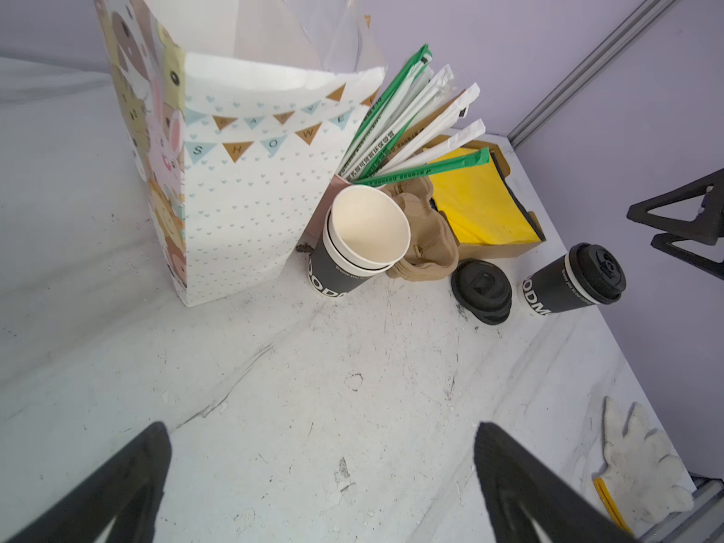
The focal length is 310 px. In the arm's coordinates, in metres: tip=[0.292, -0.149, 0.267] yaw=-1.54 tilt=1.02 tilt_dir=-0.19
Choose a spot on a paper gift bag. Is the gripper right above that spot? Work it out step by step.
Paper gift bag: pixel (248, 83)
Going straight down, the gripper lands at: (239, 451)
Error right in the image ≈ -0.039 m, ignoring height (the point only appears right of the landing spot because of the viewpoint)
Error up in the image ≈ 0.131 m
Image right, in the arm's axes = (cos(yaw), sin(yaw)) = (cos(-1.54), sin(-1.54)) = (0.031, -1.000)
Image up, in the arm's axes = (-sin(yaw), cos(yaw)) = (1.000, 0.031)
Move = error right × image right + error up × image up = -0.039 × (0.031, -1.000) + 0.131 × (1.000, 0.031) = (0.130, 0.043) m
Target = tip + move = (0.292, -0.149) + (0.130, 0.043) = (0.422, -0.106) m
Length of the move = √(0.130² + 0.043²) = 0.137 m
Lined up (within 0.02 m)? 0.137 ≥ 0.02, so no
